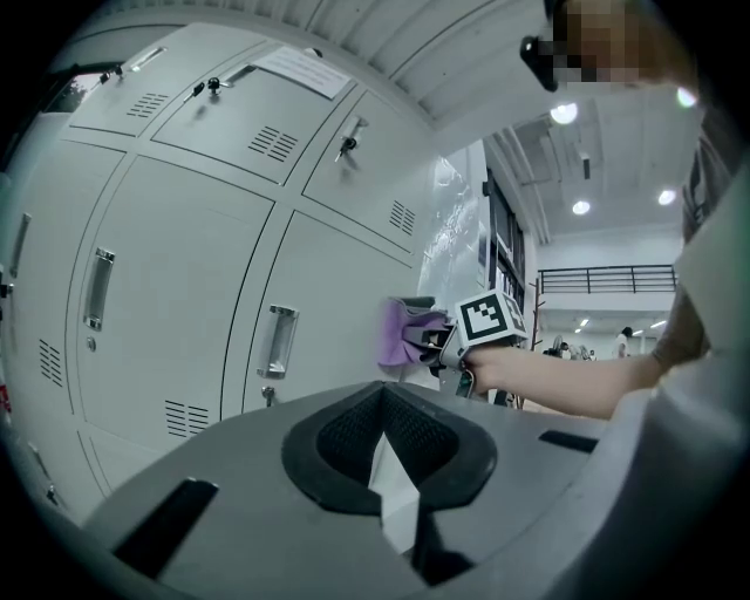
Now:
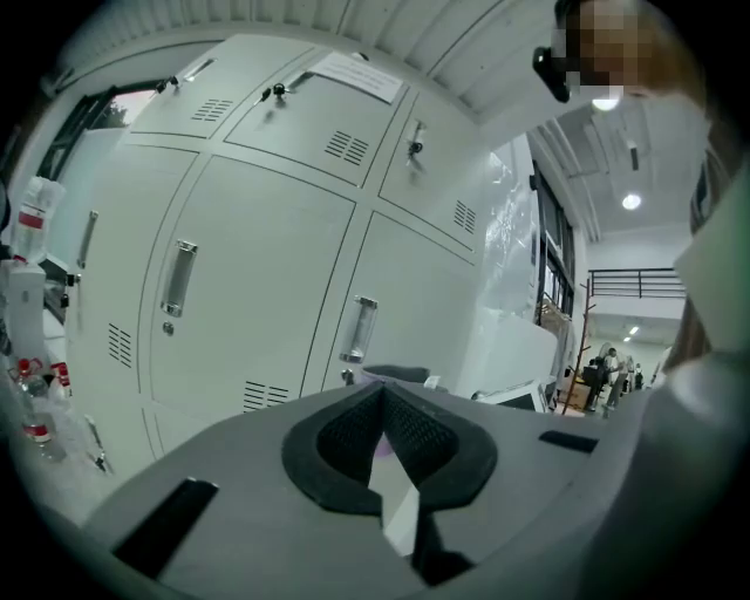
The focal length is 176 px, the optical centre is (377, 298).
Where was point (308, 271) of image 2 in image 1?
[218, 278]
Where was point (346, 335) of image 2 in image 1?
[262, 349]
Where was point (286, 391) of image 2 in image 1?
[206, 411]
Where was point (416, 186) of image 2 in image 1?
[347, 185]
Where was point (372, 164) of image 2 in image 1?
[298, 161]
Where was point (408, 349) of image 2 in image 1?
[338, 361]
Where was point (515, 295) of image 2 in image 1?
[461, 297]
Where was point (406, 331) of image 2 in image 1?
[333, 340]
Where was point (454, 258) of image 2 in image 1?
[388, 261]
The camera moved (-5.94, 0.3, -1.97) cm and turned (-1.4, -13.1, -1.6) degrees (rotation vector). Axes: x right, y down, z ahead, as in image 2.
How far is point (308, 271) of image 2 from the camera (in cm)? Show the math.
In image 1: (218, 278)
Lens distortion: too large to triangulate
Depth ≈ 24.6 cm
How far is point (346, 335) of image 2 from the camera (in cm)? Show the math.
In image 1: (262, 349)
Lens distortion: too large to triangulate
Depth ≈ 27.0 cm
